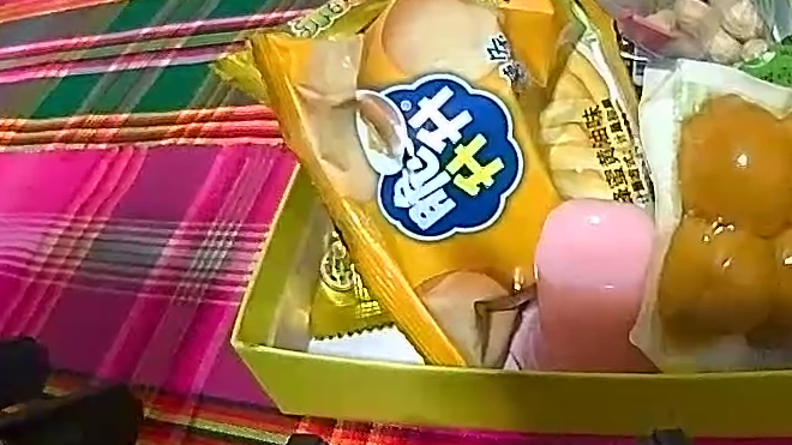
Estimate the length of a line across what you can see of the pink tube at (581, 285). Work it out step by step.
Actual span ≈ 2.3 cm
Opposite edges: (537, 285), (646, 286)
Span in pixels = √((646 - 537)² + (286 - 285)²) = 109 px
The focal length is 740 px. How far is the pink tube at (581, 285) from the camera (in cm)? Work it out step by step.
Distance from the camera = focal length × actual span / span in pixels = 740 × 2.3 / 109 = 15.6 cm
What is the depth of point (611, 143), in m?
0.19
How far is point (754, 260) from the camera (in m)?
0.14
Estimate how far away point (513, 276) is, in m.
0.17
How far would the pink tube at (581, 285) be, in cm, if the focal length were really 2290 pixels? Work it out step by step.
Distance from the camera = focal length × actual span / span in pixels = 2290 × 2.3 / 109 = 48.3 cm
